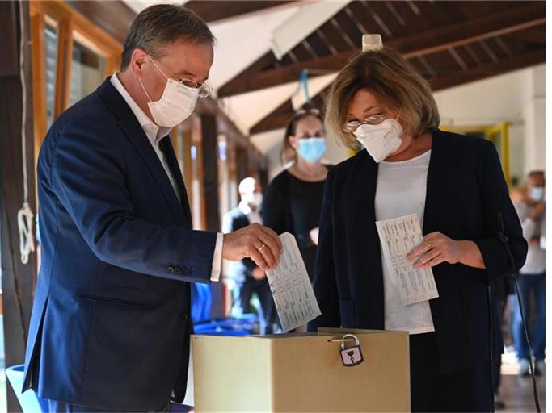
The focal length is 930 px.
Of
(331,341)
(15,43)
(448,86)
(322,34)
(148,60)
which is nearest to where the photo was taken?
(331,341)

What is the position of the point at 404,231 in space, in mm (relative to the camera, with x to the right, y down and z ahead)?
(311, 60, 2264)

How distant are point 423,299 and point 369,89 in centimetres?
57

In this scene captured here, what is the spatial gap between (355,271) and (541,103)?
11222mm

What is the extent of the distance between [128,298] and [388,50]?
102 cm

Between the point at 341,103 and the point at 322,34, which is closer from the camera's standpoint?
the point at 341,103

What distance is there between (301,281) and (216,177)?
9.04 meters

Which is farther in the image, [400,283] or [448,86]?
[448,86]

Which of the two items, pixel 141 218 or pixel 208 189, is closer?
pixel 141 218

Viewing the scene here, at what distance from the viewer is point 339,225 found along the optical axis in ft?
8.05

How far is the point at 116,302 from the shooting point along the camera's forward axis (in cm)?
195

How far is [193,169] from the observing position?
1095cm

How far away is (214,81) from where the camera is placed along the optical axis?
9512 millimetres

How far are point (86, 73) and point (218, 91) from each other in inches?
162

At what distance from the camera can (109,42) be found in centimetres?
631

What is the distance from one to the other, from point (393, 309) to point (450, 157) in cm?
41

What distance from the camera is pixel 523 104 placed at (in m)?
14.2

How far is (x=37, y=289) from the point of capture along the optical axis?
2.06 m

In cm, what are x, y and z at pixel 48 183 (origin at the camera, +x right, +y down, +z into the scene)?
(-49, -5, 200)

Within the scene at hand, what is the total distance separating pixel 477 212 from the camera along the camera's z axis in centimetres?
235

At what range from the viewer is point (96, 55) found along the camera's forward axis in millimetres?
6320

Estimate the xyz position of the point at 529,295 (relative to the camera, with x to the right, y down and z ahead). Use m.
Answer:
(2.11, 0.74, 7.76)

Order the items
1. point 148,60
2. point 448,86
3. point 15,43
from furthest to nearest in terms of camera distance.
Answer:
point 448,86, point 15,43, point 148,60
